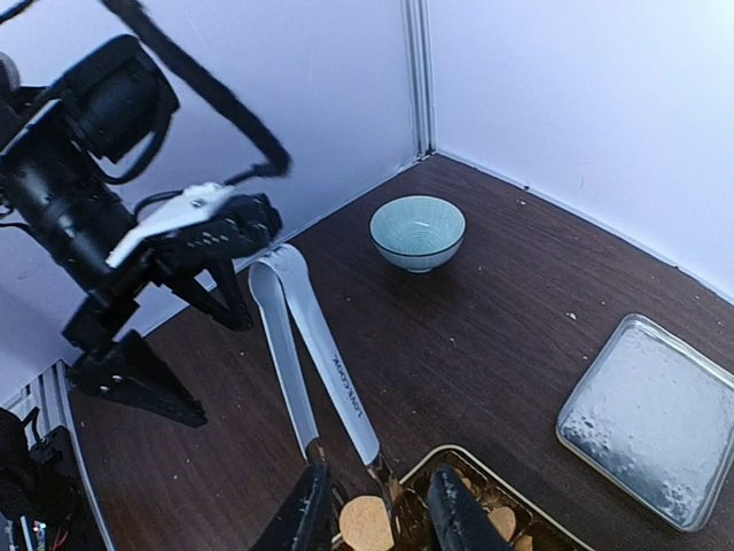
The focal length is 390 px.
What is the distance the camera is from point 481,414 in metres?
0.34

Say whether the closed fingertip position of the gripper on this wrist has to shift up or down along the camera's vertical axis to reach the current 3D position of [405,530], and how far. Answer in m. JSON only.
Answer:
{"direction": "down", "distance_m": 0.126}

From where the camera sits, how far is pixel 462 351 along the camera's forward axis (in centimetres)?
38.7

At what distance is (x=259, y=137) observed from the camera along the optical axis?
49.3cm

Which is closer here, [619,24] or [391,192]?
[619,24]

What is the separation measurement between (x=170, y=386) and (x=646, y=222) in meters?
0.57

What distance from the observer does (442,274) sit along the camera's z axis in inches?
18.30

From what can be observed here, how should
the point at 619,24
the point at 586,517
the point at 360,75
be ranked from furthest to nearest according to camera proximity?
the point at 360,75, the point at 619,24, the point at 586,517

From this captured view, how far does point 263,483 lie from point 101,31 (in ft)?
1.60

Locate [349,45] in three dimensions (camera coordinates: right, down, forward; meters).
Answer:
(-0.035, -0.339, 0.512)

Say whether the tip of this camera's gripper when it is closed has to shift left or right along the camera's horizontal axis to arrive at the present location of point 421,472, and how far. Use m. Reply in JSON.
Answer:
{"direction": "right", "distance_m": 0.034}

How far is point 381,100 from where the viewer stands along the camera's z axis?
602mm

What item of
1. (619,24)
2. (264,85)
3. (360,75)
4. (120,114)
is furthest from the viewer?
(360,75)

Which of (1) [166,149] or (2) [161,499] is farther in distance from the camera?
(1) [166,149]

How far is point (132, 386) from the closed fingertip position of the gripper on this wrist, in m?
0.17

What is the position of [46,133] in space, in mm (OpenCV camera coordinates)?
(-192, -82, 162)

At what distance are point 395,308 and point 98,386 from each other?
318mm

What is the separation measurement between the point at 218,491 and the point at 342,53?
576 millimetres

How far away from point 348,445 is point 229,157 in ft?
1.25

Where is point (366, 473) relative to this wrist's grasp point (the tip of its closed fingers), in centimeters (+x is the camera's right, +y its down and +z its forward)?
(-0.7, 12.0, 21.6)

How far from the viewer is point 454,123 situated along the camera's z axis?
642 mm

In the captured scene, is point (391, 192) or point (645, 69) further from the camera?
point (391, 192)

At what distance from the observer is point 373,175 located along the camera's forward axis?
2.177 feet

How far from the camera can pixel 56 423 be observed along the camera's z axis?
1.157 ft

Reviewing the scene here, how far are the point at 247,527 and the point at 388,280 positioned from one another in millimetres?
313

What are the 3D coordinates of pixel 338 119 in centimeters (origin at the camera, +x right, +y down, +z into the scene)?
(-5.2, -23.5, 56.7)

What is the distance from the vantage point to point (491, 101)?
1.825 feet
